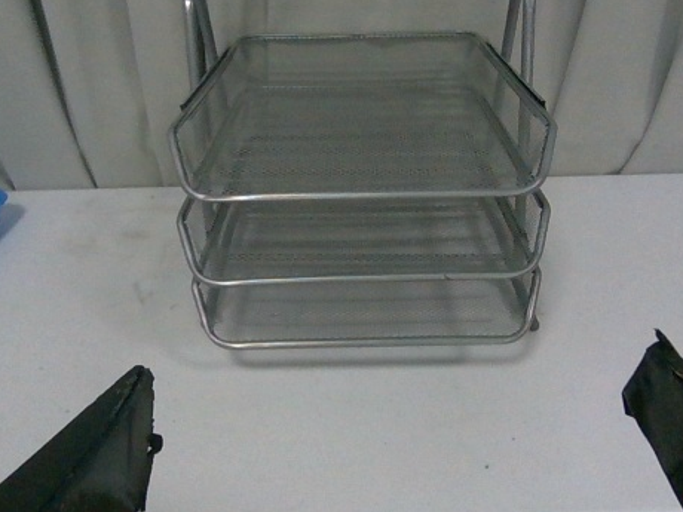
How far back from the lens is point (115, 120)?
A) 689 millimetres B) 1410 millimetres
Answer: A)
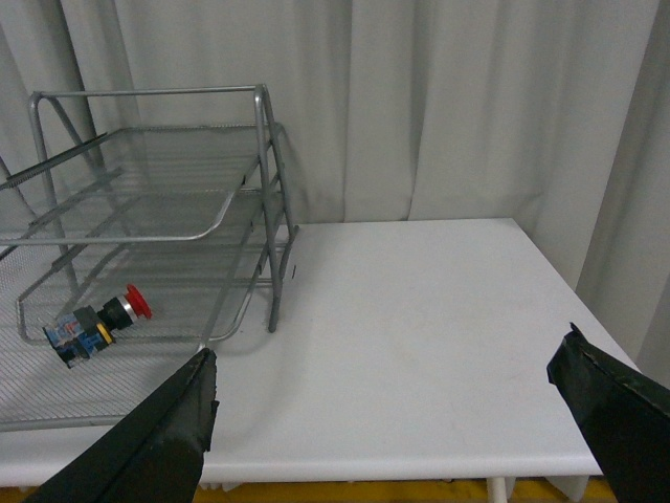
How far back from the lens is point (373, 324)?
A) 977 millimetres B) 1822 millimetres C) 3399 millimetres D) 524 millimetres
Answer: D)
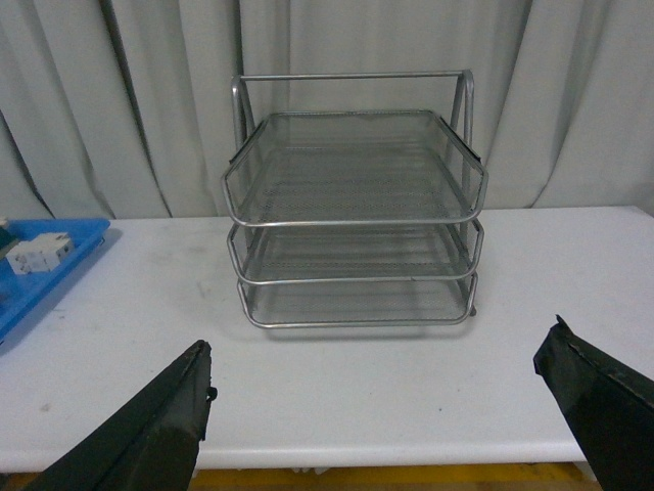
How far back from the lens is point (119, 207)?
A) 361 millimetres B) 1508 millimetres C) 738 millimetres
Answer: C)
